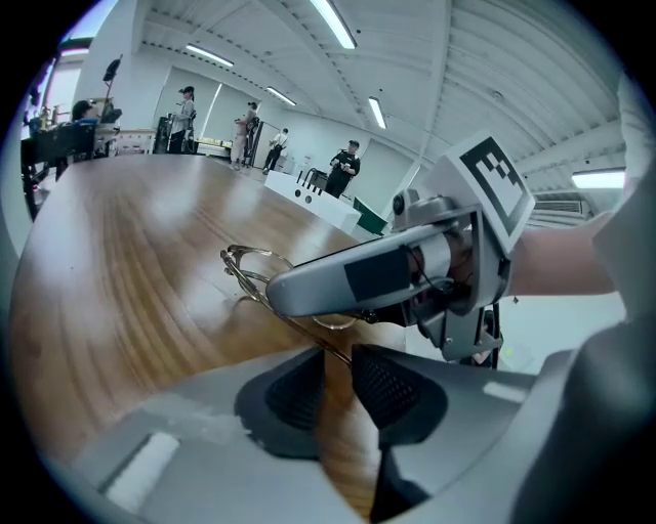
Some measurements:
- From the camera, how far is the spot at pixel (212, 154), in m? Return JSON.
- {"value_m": 3.534}
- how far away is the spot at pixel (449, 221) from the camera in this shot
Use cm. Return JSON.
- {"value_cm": 9.1}
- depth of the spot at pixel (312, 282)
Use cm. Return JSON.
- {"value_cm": 9.9}
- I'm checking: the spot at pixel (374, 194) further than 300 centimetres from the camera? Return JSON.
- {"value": true}
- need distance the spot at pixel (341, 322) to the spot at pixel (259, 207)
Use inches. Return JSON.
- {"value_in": 12.0}
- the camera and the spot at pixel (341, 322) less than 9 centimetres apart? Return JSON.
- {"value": false}
